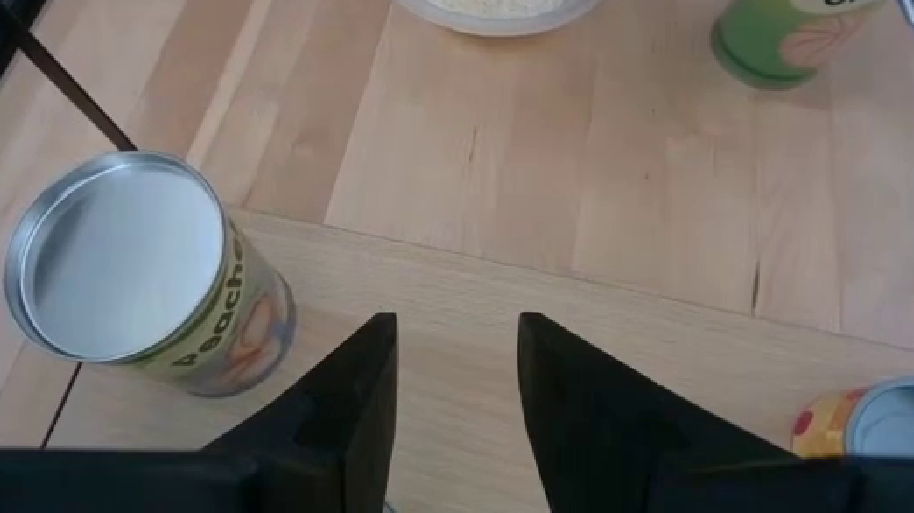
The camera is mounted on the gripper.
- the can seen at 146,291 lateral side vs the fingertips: Left
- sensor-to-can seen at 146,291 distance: 0.170 m
